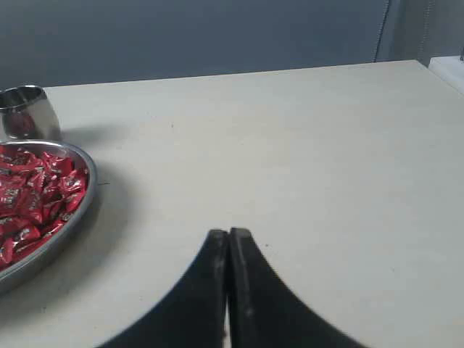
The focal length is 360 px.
the cup L/R of the fingertips: left
EE-frame delta to the bowl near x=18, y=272: left by 16.8 cm; down by 11.5 cm; forward by 14.0 cm
the cup distance from viewpoint: 44.5 cm
